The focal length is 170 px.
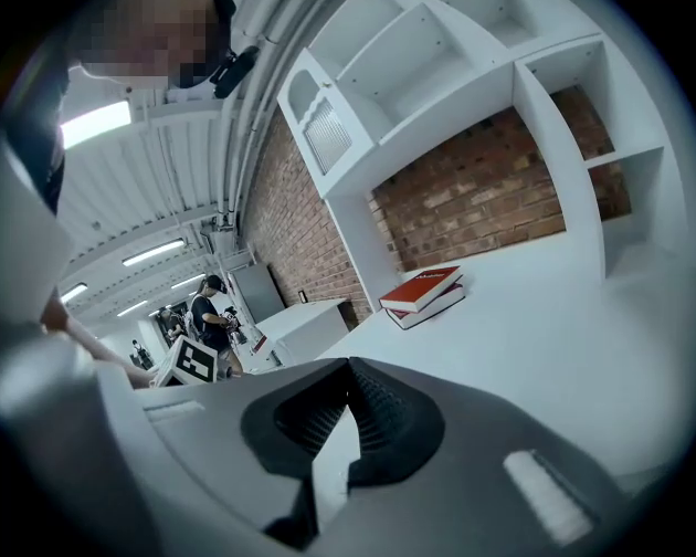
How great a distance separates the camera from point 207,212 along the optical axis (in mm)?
2277

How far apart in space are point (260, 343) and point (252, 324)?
506 millimetres

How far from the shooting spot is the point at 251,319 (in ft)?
6.75

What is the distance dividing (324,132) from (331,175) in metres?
0.17

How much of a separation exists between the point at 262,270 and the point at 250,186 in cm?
122.4

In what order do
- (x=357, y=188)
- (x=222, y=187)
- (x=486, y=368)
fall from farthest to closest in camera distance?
(x=222, y=187)
(x=357, y=188)
(x=486, y=368)

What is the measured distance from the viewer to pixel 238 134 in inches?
42.32

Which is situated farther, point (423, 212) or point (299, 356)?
point (299, 356)

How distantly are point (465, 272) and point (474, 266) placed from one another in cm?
3.9

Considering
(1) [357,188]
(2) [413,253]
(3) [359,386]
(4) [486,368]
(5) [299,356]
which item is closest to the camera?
(3) [359,386]

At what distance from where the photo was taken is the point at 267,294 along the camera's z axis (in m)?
2.26

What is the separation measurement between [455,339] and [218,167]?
232.8 cm

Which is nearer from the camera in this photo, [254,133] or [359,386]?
[359,386]

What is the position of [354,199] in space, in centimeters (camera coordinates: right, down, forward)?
(2.7, -34.8, 68.8)

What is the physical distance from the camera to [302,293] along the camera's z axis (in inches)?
73.03

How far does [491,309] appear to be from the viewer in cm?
32.3

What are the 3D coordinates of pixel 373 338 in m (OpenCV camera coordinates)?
(0.076, 0.177, 0.470)

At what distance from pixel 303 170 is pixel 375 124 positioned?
0.85 metres

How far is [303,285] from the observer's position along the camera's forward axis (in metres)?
1.79

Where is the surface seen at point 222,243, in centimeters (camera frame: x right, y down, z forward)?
(-293.4, -80.3, 329.5)

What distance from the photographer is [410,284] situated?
0.55 meters

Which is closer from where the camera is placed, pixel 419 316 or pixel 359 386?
pixel 359 386

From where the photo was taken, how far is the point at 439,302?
431mm
